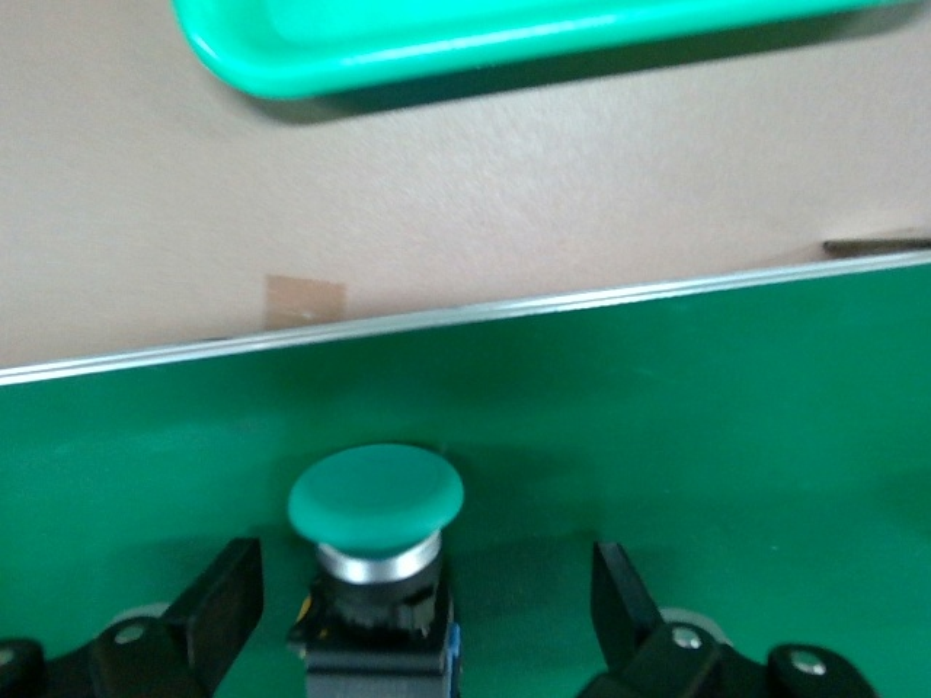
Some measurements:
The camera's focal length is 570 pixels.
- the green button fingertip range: 45 mm
